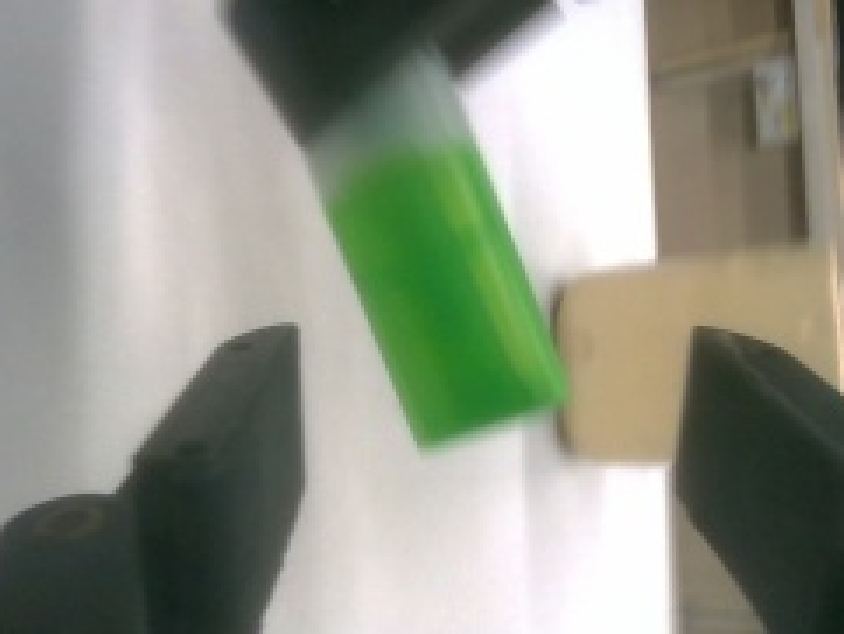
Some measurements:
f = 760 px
Is the green highlighter at (414, 215)'s width under 0.38 inches?
Nope.

Give me the longest visible dimension of the green highlighter at (414, 215). Roughly is fine.
2 inches.

